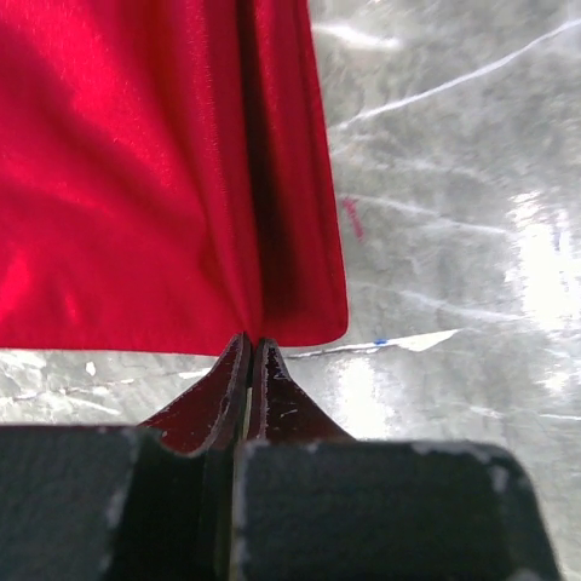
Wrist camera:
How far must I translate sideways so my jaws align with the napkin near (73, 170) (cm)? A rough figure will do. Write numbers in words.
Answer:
Seven centimetres to the left.
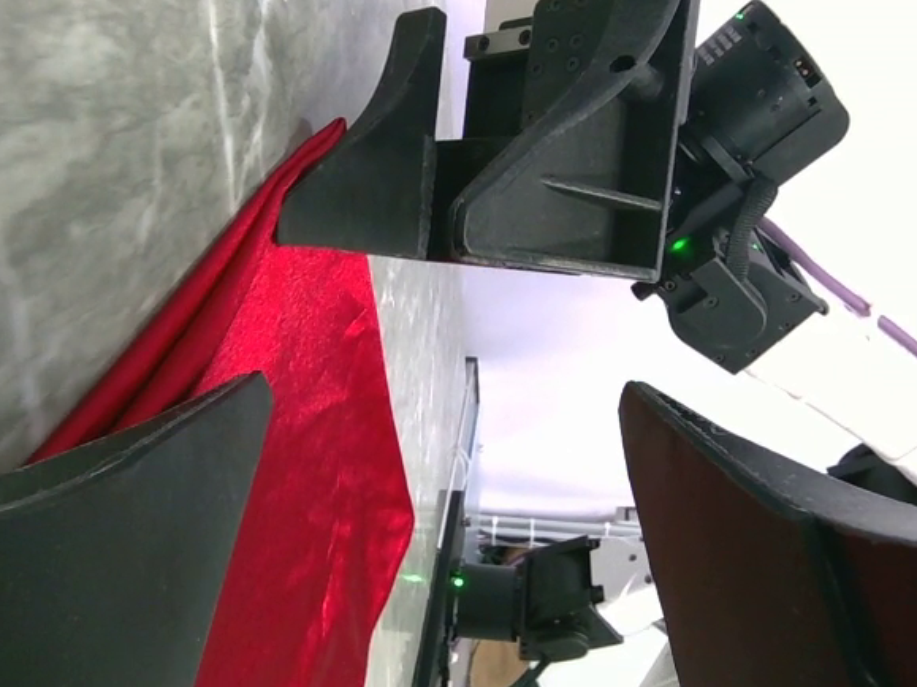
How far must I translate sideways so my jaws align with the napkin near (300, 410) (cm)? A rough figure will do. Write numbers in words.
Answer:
Five centimetres to the left.
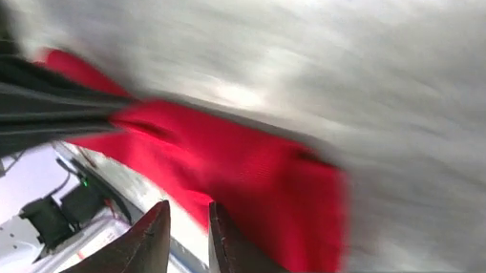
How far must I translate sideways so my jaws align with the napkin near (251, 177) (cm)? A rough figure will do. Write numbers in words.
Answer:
Two centimetres to the right.
